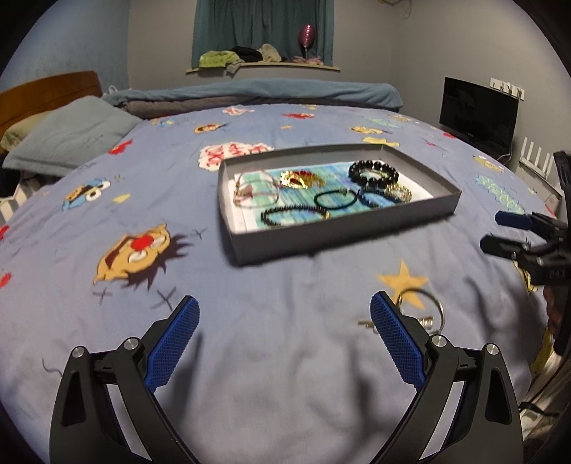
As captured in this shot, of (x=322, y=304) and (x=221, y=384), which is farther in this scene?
(x=322, y=304)

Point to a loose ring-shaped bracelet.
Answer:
(424, 306)

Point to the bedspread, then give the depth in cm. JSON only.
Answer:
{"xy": [285, 357], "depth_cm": 12.2}

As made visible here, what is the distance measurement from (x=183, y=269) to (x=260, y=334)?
8.7cm

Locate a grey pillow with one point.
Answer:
(71,134)

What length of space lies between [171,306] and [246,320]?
58 millimetres

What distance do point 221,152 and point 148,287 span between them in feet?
1.07

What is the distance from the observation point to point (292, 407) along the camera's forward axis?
10.0 cm

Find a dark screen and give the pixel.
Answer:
[478,114]

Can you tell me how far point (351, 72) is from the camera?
6.177ft

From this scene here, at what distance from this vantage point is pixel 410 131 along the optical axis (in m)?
0.66

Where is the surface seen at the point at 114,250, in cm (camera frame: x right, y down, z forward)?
(-18.6, 1.6, 18.6)

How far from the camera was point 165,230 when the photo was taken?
0.22 meters

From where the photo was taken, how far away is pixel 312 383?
11.2cm

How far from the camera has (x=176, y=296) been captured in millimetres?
146

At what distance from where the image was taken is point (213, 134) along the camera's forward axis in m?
0.54

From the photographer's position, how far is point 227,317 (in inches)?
5.49

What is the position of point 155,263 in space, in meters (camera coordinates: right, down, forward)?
(-0.116, 0.025, 0.170)

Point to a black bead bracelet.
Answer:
[373, 173]

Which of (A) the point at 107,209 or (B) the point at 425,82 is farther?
(B) the point at 425,82

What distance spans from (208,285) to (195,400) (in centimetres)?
8.8

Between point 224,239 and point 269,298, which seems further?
point 224,239

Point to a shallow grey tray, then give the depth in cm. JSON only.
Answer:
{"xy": [342, 228], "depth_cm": 18.7}
